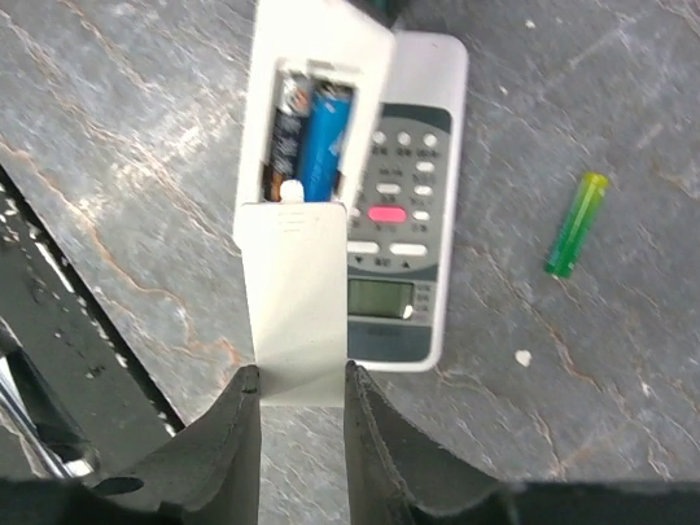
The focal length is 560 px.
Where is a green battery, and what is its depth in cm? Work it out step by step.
Location: (593, 182)
Edges: (555, 274), (599, 173)
Span in the image = sqrt((599 - 555)**2 + (274 - 173)**2) = 110 px
True span ~ 4.3 cm
Distance from the camera = focal length * true span / span in the image = 560 * 4.3 / 110 = 21.9 cm
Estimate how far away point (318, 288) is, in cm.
13.7
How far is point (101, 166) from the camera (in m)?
0.245
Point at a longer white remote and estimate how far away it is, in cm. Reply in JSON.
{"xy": [402, 227], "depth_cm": 22.3}
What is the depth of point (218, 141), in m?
0.239
